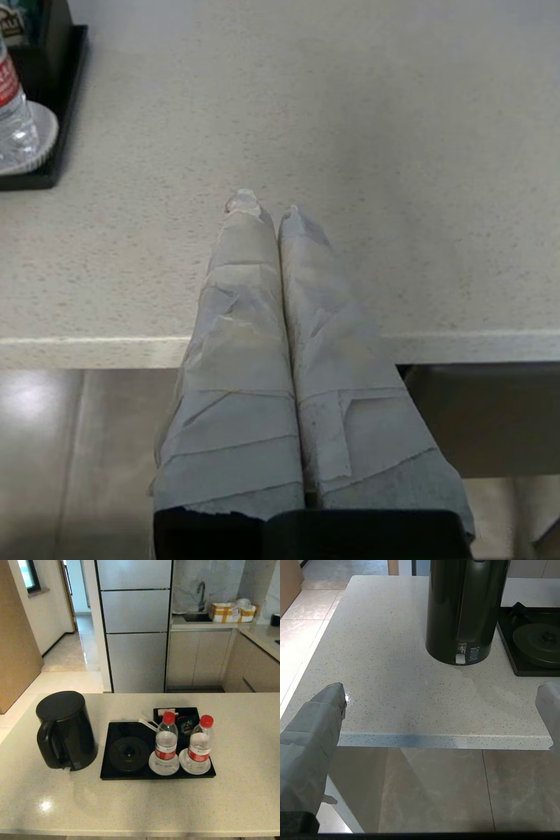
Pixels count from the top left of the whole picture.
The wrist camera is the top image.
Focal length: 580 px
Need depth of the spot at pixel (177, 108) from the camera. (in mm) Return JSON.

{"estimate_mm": 549}

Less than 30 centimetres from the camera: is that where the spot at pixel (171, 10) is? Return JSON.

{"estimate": false}

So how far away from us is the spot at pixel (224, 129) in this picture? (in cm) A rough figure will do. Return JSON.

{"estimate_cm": 53}

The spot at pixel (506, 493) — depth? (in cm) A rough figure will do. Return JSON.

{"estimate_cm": 116}

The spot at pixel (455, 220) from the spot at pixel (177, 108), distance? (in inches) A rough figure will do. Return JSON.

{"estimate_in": 11}

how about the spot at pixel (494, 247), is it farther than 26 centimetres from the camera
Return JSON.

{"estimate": true}

